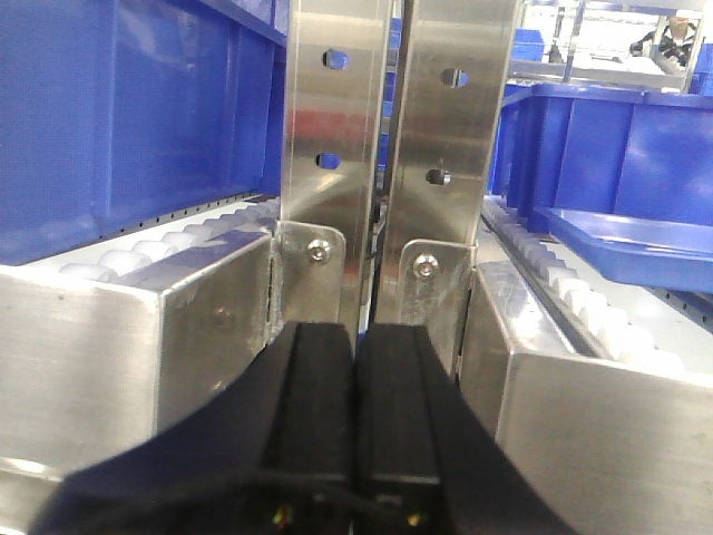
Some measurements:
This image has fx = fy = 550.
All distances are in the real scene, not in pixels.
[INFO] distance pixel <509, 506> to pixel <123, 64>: 32.2 cm
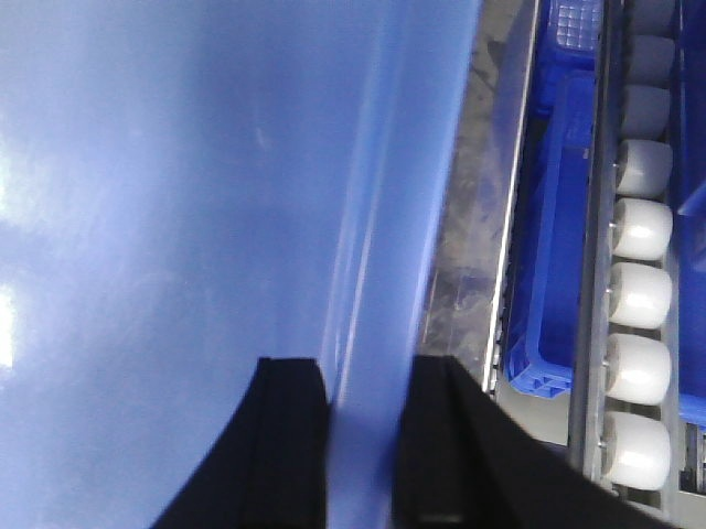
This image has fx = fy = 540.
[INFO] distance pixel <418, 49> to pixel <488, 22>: 18.6 cm
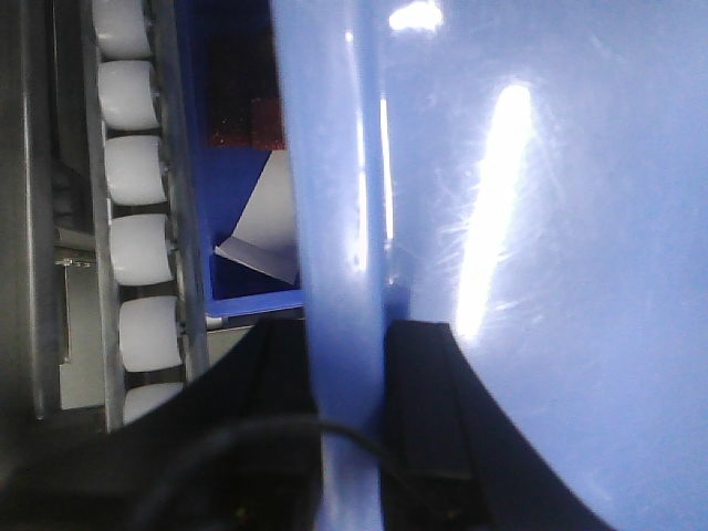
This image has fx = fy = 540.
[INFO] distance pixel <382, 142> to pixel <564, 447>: 10.3 cm
